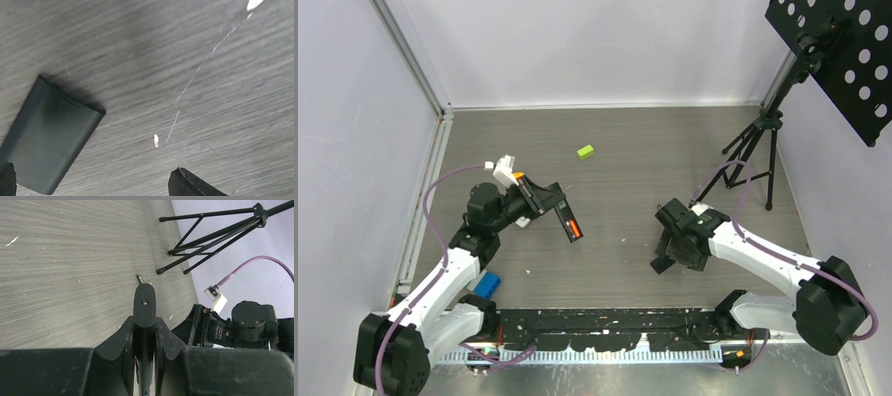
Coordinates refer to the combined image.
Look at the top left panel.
How wide does the hand have to open to take the battery cover seen at (49, 135), in mm? Roughly is fine. Leave out the unit.
39
